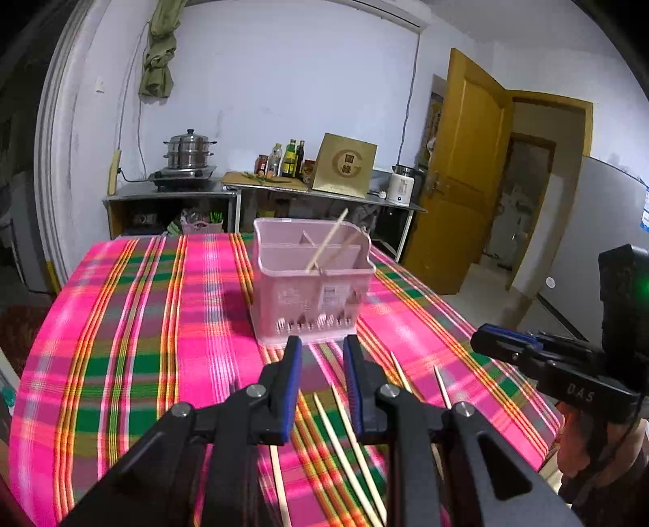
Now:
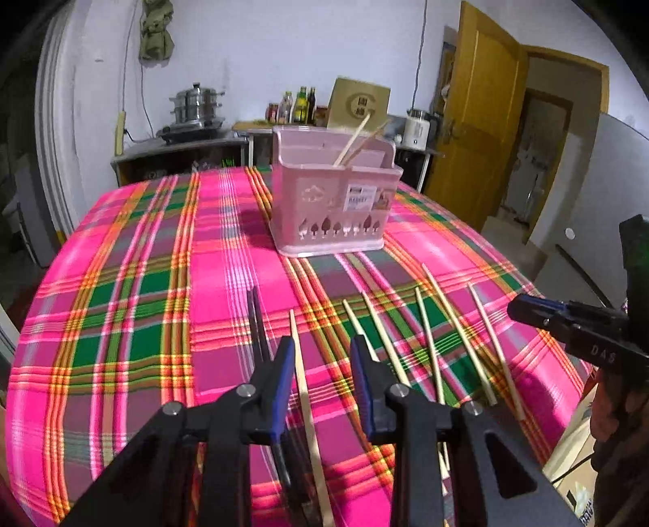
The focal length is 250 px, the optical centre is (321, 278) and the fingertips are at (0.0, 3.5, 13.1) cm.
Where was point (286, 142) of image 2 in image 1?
[266, 239]
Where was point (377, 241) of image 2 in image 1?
[350, 330]
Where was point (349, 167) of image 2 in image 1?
[323, 271]
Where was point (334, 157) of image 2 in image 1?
[310, 258]
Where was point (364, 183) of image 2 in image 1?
[337, 283]
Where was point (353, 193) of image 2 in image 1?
[327, 292]
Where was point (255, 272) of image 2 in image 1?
[236, 364]
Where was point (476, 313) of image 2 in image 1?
[439, 397]
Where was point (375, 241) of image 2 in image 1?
[348, 329]
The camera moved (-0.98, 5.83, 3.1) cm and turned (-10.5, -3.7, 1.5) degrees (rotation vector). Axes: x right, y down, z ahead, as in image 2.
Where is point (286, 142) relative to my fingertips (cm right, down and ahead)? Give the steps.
Match in image 1: (266, 239)
Lens distortion: too large to triangulate
Depth by eye ≈ 28.6 cm
Right of the camera ≈ -4.5 cm
Down from the camera ≈ -17.5 cm
Offset = (right, down, depth) - fingertips = (-4.5, -17.5, 28.6) - (0.0, 3.5, 13.1) = (-4.5, -21.0, 15.5) cm
Between the fingers? no
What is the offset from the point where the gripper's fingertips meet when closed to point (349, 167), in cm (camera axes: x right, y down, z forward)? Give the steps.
Match in image 1: (323, 271)
Lens distortion: too large to triangulate
Depth by eye ≈ 24.3 cm
Right of the camera ≈ 2.9 cm
Down from the camera ≈ -11.7 cm
Offset = (right, down, depth) - fingertips = (2.9, -11.7, 24.3) - (0.0, 3.5, 13.1) = (2.9, -15.2, 11.2) cm
Between the fingers? no
